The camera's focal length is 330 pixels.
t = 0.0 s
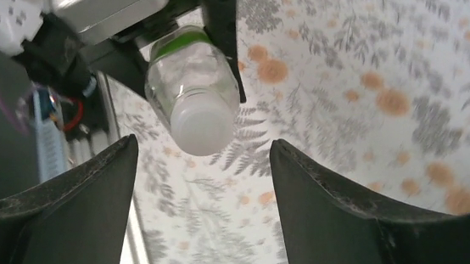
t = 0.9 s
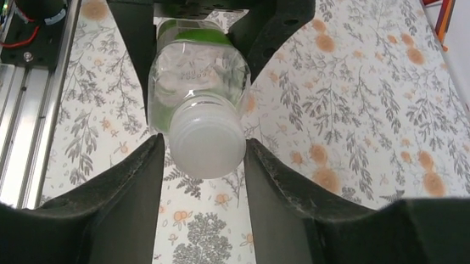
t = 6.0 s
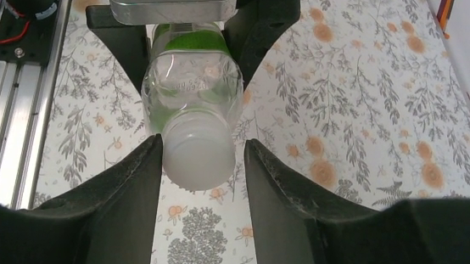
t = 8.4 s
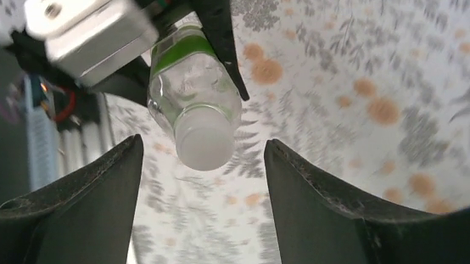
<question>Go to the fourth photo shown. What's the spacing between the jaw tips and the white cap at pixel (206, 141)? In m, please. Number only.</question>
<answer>0.028</answer>
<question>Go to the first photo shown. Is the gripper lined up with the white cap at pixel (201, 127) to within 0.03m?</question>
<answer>yes</answer>
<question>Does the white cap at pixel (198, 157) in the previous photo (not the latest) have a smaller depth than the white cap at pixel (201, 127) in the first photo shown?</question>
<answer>yes</answer>
